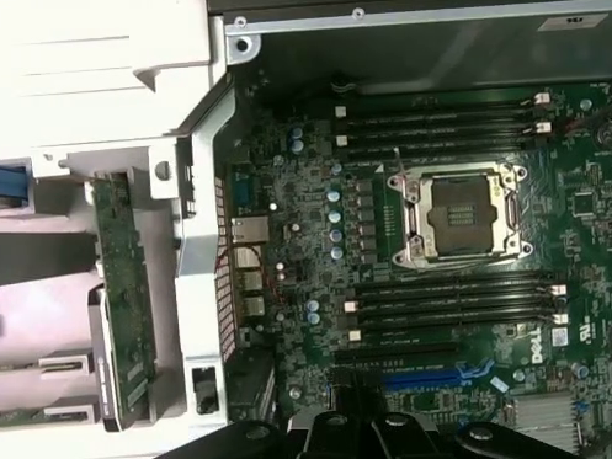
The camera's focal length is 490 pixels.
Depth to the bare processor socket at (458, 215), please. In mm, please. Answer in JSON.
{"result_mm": 347}
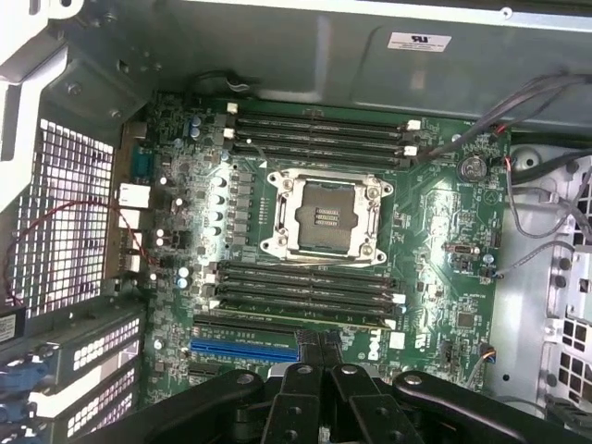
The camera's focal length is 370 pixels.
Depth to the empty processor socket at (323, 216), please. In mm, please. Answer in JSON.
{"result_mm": 297}
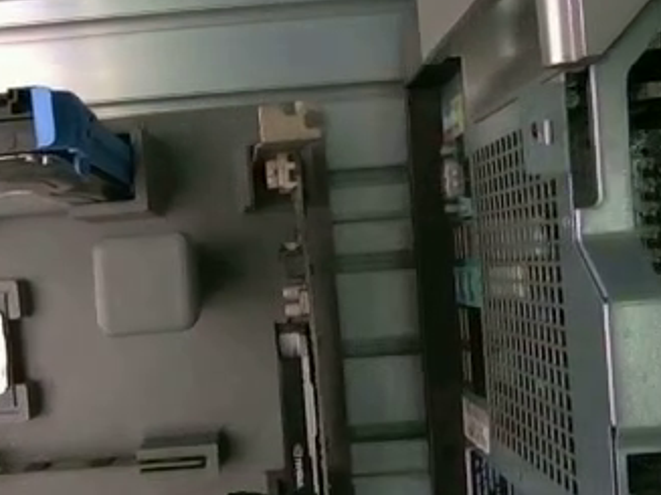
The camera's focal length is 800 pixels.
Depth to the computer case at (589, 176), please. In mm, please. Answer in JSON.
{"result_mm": 228}
